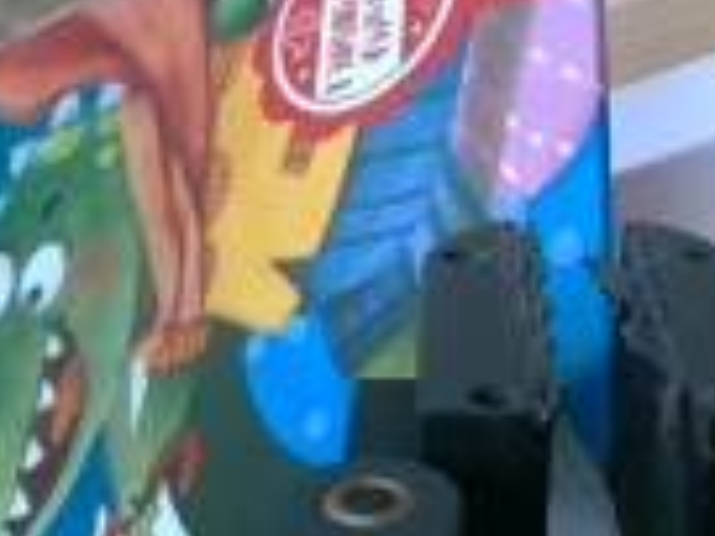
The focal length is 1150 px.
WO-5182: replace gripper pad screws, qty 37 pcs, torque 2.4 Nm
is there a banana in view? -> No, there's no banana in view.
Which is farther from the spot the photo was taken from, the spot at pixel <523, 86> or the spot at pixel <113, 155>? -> The spot at pixel <113, 155>
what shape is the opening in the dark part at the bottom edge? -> It's round, seen as an oval from this angle.
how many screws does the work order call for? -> 37 pcs
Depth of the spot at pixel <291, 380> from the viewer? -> 145 millimetres
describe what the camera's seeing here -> Dark gripper jaws are in front of a colorful printed surface with a cartoon green crocodile, a red badge, and blue, yellow and pink artwork.
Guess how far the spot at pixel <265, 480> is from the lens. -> 136 millimetres
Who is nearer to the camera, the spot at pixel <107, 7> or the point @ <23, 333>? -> The point @ <23, 333>
